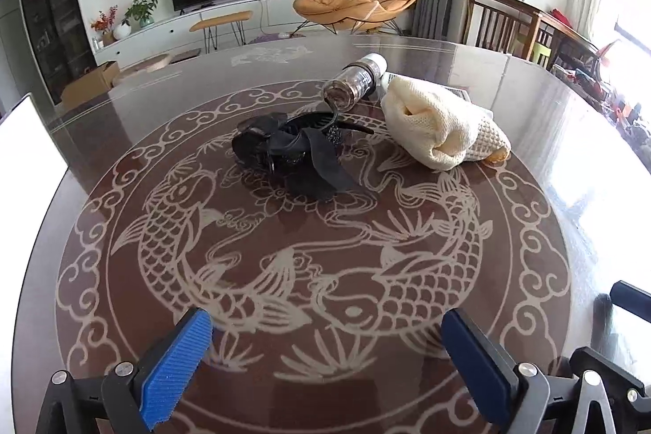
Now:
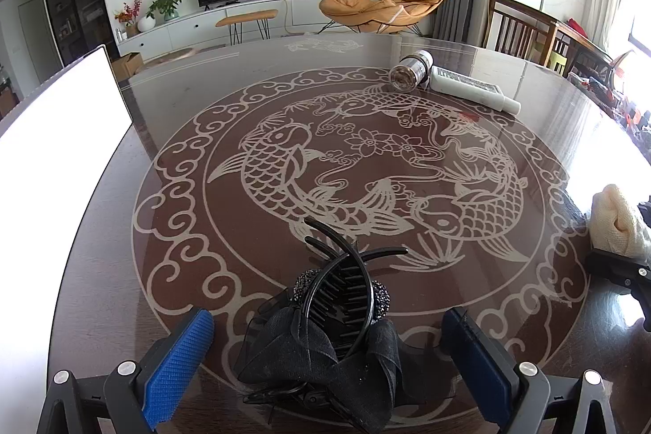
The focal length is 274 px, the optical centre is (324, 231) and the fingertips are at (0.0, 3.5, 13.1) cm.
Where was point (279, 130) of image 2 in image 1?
[185, 181]
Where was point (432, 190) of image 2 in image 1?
[348, 262]
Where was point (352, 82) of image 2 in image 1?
[283, 104]
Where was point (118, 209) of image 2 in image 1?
[47, 277]
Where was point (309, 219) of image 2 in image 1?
[192, 309]
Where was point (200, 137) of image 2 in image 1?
[114, 192]
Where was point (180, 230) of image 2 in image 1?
[87, 310]
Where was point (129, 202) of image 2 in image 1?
[55, 271]
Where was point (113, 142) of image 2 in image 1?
[48, 195]
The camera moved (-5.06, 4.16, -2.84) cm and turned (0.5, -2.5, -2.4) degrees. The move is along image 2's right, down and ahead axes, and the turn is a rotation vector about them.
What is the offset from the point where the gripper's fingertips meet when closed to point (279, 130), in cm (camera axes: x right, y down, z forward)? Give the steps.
Same point in image 1: (185, 181)
Lens distortion: too large to triangulate
Estimated depth ~ 19.7 cm
Right of the camera ~ -3.4 cm
Down from the camera ~ -7.7 cm
From the fingertips = (right, down, depth) - fingertips = (-3.4, -7.7, 19.7) - (0.0, 3.5, 13.1) = (-3.4, -11.2, 6.6) cm
Between the fingers? no
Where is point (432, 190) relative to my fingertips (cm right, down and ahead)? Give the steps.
Same point in image 1: (348, 262)
Lens distortion: small
With the camera's turn undone = (348, 262) rotated by (-0.5, 2.5, 2.4) degrees = (359, 266)
Disparity in y = 266 - 190 = 76 px
Pixels from centre = 266 - 231 = 35 px
Depth = (focal length * move down - pixels from centre * move ahead) / disparity = (274 * 4.16 - 35 * (-2.84)) / 76 = (1139.84 - (-99.4)) / 76 = 1239.24 / 76 = 16.3 cm
Right of the camera ~ 6.9 cm
Down from the camera ~ -2.6 cm
From the fingertips = (right, down, depth) - fingertips = (6.9, -2.6, 16.3) - (0.0, 3.5, 13.1) = (6.9, -6.1, 3.2) cm
Between the fingers? no
